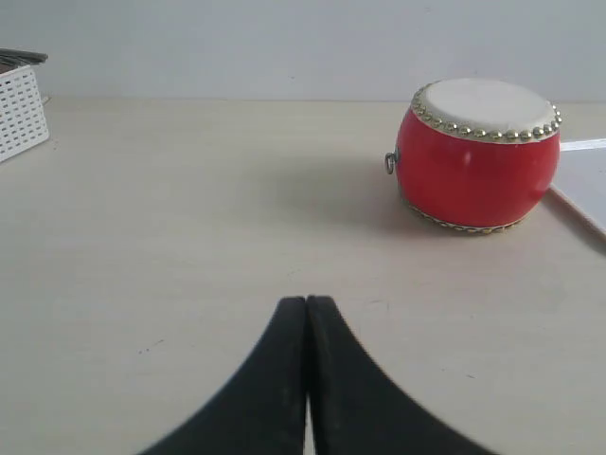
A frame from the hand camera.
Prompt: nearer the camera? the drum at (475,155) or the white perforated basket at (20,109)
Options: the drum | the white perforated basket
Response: the drum

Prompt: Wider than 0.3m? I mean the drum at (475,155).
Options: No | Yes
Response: No

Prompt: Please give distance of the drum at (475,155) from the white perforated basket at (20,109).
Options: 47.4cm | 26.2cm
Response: 47.4cm

